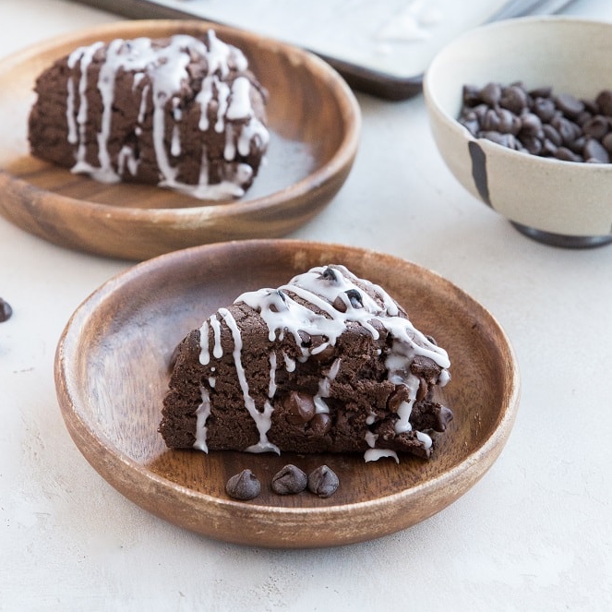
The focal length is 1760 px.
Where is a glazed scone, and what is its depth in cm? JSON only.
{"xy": [309, 373], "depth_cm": 65.0}
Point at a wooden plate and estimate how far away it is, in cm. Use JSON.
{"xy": [195, 480], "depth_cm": 63.6}
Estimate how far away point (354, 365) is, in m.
0.65
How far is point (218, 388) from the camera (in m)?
0.65
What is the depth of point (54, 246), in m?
0.79
